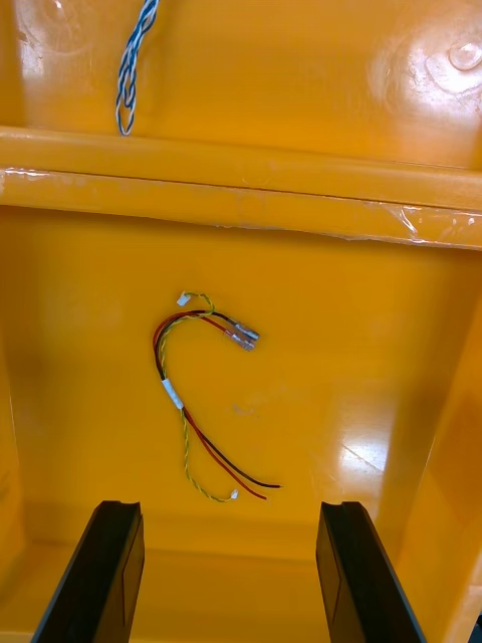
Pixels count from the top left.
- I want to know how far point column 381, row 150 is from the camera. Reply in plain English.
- Depth: 215 mm.
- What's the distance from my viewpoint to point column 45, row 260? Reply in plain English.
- I'd estimate 238 mm.
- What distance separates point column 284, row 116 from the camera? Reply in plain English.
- 210 mm.
